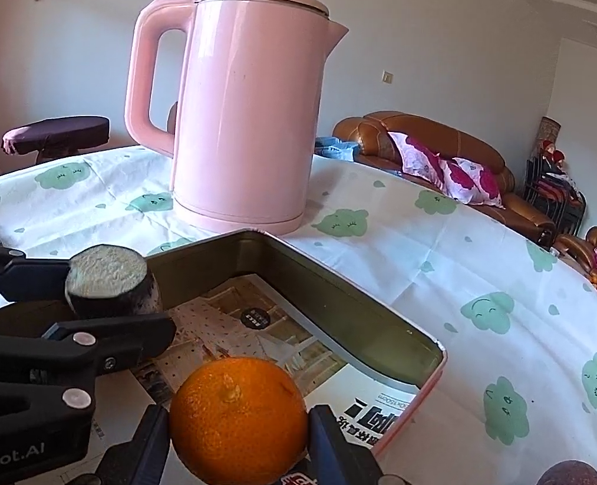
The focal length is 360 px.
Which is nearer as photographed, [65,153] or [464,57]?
[65,153]

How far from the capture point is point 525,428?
18.8 cm

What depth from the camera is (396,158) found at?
2379mm

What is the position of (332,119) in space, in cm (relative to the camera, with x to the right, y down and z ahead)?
(27.8, -94.1, 265.8)

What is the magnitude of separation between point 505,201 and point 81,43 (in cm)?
347.2

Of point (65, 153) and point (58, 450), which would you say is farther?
point (65, 153)

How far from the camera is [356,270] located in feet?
1.014

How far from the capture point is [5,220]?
273 mm

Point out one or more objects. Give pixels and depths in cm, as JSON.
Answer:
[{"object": "tray", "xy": [349, 298], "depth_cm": 20.4}]

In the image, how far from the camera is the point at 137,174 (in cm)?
39.9

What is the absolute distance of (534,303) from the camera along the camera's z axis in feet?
1.015

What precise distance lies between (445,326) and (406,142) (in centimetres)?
234.8

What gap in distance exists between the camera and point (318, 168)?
0.440 metres

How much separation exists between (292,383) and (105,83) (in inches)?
94.39

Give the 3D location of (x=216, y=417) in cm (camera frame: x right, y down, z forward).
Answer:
(-2.3, 5.0, 9.3)

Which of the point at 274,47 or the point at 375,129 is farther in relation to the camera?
the point at 375,129

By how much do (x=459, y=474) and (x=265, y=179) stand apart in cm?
27.0

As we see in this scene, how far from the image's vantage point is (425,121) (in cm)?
274.5
